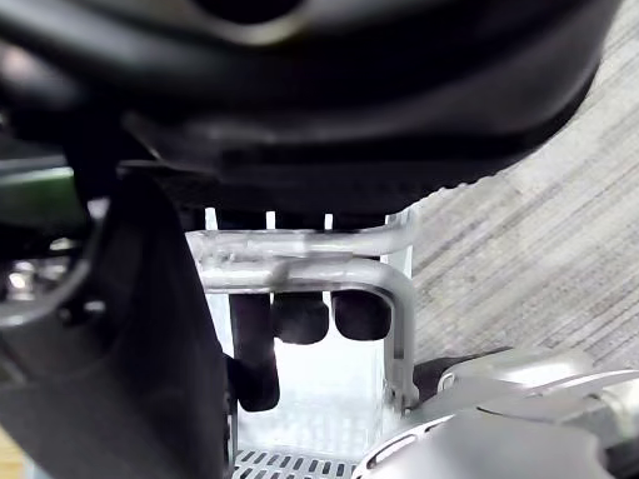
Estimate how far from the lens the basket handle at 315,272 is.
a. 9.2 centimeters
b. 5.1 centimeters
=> a. 9.2 centimeters
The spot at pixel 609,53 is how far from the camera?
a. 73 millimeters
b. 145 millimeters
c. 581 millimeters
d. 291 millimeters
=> c. 581 millimeters
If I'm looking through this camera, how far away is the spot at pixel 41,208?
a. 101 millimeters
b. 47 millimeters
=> b. 47 millimeters
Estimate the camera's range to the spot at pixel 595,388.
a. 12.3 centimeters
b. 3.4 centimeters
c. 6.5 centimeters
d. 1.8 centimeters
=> a. 12.3 centimeters
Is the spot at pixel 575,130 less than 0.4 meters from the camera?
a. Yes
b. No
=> b. No
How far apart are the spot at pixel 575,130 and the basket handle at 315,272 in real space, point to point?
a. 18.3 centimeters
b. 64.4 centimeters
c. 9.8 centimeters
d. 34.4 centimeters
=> b. 64.4 centimeters
